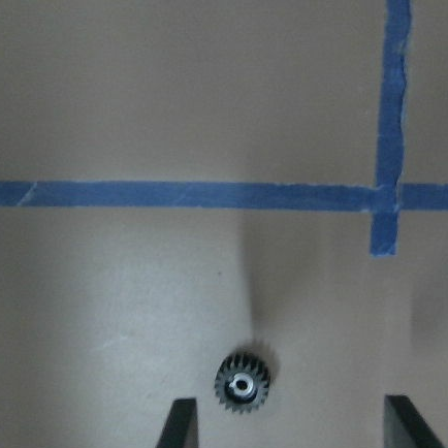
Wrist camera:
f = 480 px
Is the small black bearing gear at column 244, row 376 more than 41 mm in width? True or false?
False.
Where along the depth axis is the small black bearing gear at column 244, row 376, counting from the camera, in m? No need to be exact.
0.19 m.
